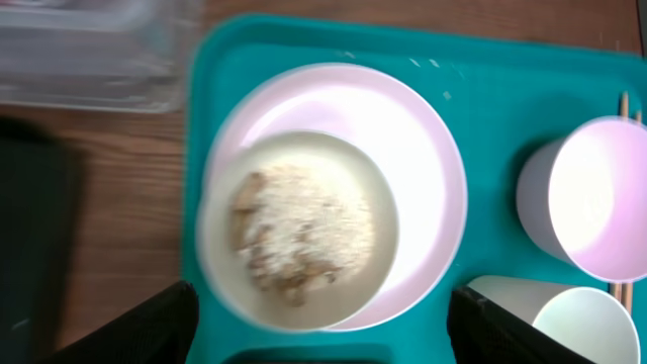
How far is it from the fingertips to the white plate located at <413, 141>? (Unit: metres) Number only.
0.183
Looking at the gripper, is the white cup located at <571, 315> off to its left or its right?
right
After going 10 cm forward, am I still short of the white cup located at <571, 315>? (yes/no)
No.
